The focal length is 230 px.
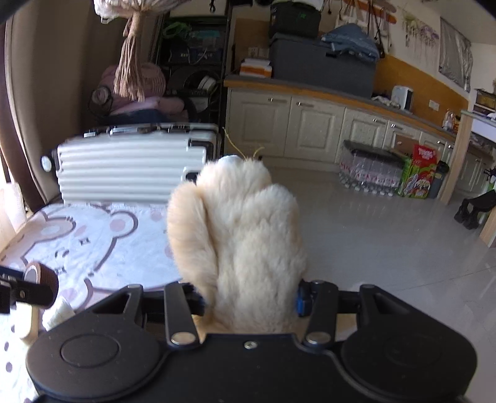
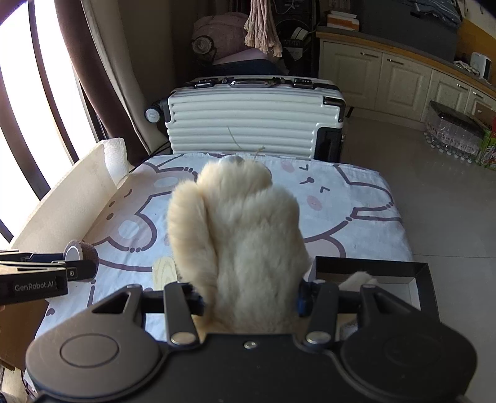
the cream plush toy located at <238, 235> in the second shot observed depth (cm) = 10.3
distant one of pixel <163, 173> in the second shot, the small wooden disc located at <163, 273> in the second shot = pixel <163, 173> in the second shot
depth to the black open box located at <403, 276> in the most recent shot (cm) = 32.1
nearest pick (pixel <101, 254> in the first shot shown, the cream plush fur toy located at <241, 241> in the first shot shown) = cream plush fur toy located at <241, 241> in the first shot shown
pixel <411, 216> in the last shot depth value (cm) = 67.8
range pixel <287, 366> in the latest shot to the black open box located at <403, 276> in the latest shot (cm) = 37.7
